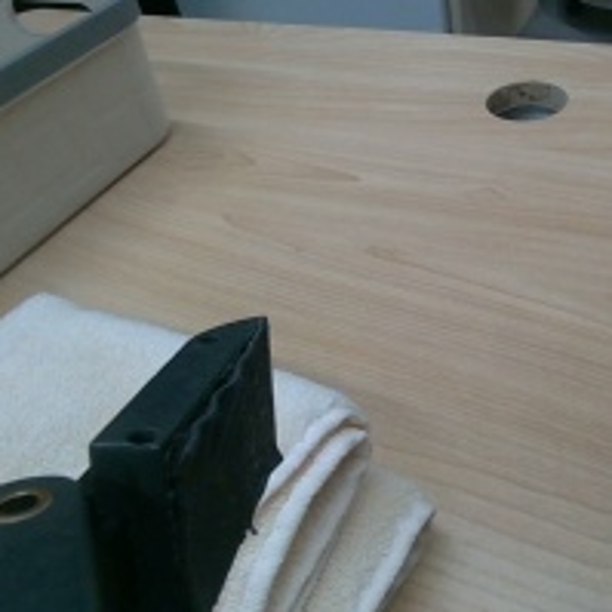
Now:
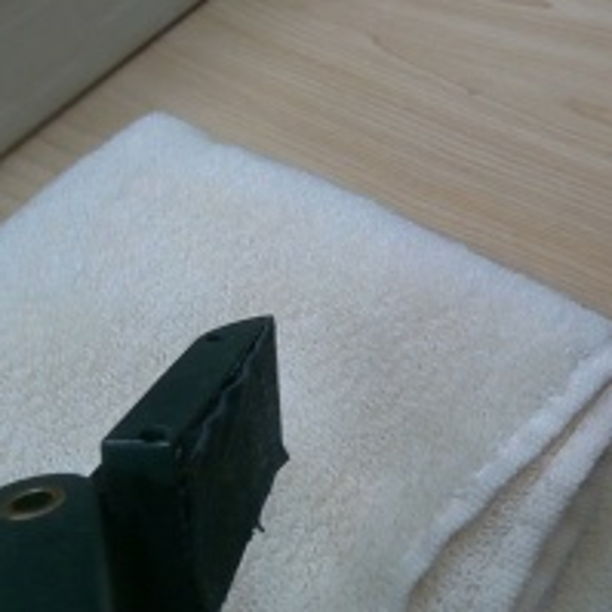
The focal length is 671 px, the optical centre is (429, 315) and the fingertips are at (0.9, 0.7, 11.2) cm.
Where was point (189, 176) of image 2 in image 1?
[59, 335]
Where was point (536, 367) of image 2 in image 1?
[287, 426]
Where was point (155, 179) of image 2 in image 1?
[35, 340]
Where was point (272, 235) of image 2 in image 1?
[118, 367]
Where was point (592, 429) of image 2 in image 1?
[321, 461]
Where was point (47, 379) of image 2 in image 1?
out of view
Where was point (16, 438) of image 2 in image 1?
out of view
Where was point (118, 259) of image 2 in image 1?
[6, 397]
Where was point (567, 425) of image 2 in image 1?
[305, 461]
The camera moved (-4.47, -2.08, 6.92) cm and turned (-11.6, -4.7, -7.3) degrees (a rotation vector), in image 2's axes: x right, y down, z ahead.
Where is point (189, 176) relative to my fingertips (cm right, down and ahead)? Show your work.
In image 1: (59, 335)
Lens distortion: small
Without the rotation = (59, 335) rotated by (11.6, 4.7, 7.3) degrees = (130, 157)
Shift in x = 130 - 189 = -59 px
Pixels from centre = 130 - 429 = -299 px
Depth = (focal length * move right - pixels from centre * move ahead) / shift = (671 * (-4.47) - (-299) * 6.92) / (-59) = (-2999.37 - (-2069.08)) / (-59) = -930.29 / (-59) = 15.8 cm
Right of the camera = (x - centre x) * depth / focal length = (189 - 429) * 15.8 / 671 = -5.7 cm
Down from the camera = (y - centre y) * depth / focal length = (176 - 315) * 15.8 / 671 = -3.3 cm
Offset = (right, down, depth) - fingertips = (-5.7, -3.3, 15.8) - (0.9, 0.7, 11.2) = (-6.6, -4.0, 4.6) cm
Between the fingers? no
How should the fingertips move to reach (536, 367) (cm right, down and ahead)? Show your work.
In image 1: (287, 426)
Lens distortion: small
Without the rotation = (287, 426) rotated by (11.6, 4.7, 7.3) degrees = (341, 274)
Shift in x = 341 - 536 = -195 px
Pixels from centre = 341 - 429 = -88 px
Depth = (focal length * move right - pixels from centre * move ahead) / shift = (671 * (-4.47) - (-88) * 6.92) / (-195) = (-2999.37 - (-608.96)) / (-195) = -2390.41 / (-195) = 12.3 cm
Right of the camera = (x - centre x) * depth / focal length = (536 - 429) * 12.3 / 671 = 2.0 cm
Down from the camera = (y - centre y) * depth / focal length = (367 - 315) * 12.3 / 671 = 1.0 cm
Offset = (right, down, depth) - fingertips = (2.0, 1.0, 12.3) - (0.9, 0.7, 11.2) = (1.1, 0.3, 1.1) cm
Between the fingers? maybe
